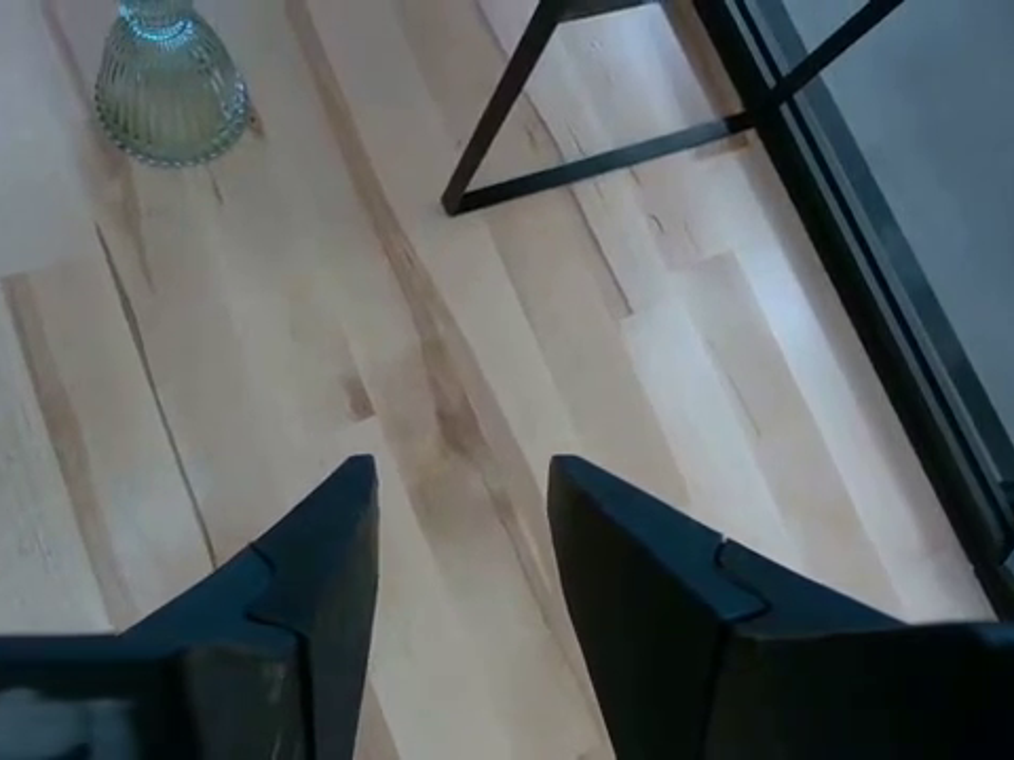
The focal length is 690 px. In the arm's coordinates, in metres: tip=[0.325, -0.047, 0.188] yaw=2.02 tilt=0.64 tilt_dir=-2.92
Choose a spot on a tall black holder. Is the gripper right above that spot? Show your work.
Tall black holder: at (497, 108)
Going straight down, the gripper lands at: (364, 534)
Offset right in the picture ≈ 0.039 m
Offset up in the picture ≈ 0.155 m
Picture right, in the arm's axes = (cos(yaw), sin(yaw)) = (cos(2.02), sin(2.02)) = (-0.434, 0.901)
Picture up, in the arm's axes = (-sin(yaw), cos(yaw)) = (-0.901, -0.434)
Move = offset right × picture right + offset up × picture up = 0.039 × (-0.434, 0.901) + 0.155 × (-0.901, -0.434) = (-0.157, -0.032) m
New position = tip + move = (0.325, -0.047) + (-0.157, -0.032) = (0.168, -0.079) m
Distance to move = √((-0.157)² + (-0.032)²) = 0.160 m
Lined up (within 0.02 m)? 0.160 ≥ 0.02, so no
